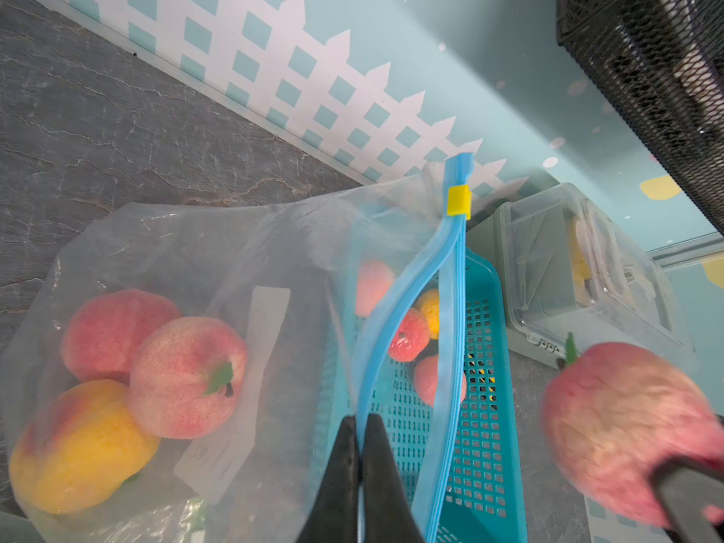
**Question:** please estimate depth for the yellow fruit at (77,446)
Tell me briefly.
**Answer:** I'd say 8.5 inches.

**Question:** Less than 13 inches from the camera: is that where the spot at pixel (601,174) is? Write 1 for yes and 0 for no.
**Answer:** 0

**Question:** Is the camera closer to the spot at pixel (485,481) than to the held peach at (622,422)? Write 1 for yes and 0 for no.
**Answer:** 0

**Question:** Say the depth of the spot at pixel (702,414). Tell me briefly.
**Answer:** I'd say 4.9 inches.

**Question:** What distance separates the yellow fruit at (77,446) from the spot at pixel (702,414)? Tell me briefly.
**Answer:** That's roughly 14.0 inches.

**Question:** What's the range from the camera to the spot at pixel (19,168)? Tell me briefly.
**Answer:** Roughly 10.8 inches.

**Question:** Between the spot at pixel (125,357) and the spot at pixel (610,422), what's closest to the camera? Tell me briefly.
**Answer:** It looks like the spot at pixel (610,422) is nearer.

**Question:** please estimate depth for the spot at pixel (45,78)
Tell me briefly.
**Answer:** 11.9 inches, roughly.

